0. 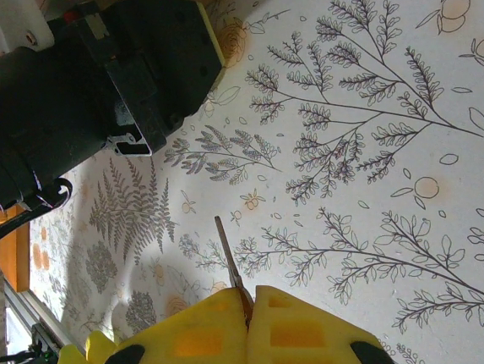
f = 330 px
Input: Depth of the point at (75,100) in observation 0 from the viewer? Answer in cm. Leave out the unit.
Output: 14.1
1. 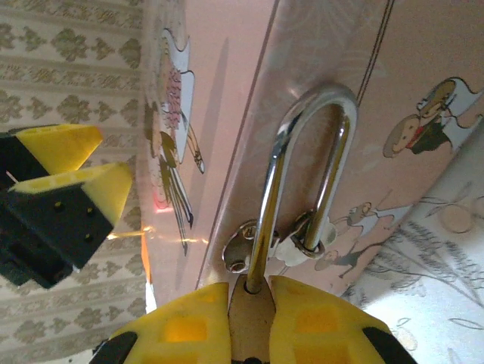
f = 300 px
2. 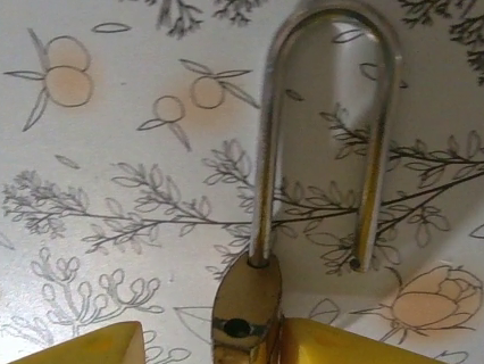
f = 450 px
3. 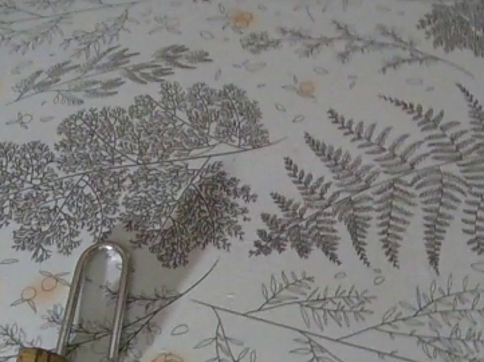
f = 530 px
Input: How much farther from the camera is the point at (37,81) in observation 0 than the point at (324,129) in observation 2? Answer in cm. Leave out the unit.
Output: 4.3
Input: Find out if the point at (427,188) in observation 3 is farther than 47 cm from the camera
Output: no
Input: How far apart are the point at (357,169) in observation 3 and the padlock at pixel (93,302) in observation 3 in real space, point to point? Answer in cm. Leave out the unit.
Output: 13.5
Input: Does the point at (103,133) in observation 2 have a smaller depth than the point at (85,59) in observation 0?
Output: yes
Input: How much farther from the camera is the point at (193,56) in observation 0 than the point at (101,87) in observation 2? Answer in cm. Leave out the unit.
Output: 7.6
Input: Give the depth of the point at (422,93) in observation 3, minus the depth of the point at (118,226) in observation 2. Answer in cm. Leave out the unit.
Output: 17.0
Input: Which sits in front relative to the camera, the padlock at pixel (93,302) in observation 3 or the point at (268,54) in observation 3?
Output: padlock at pixel (93,302) in observation 3
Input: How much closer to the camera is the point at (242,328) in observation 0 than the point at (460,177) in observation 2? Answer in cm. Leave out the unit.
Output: 2.1
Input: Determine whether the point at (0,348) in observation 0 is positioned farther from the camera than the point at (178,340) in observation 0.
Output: yes
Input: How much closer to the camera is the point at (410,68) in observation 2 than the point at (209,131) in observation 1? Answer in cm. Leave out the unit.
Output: 2.3
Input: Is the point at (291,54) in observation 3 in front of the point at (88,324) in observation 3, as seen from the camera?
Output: no
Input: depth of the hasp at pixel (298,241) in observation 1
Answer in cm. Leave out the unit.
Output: 10.8
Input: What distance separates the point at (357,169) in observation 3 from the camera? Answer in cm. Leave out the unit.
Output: 25.4
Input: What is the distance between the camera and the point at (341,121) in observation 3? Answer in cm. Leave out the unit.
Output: 27.0
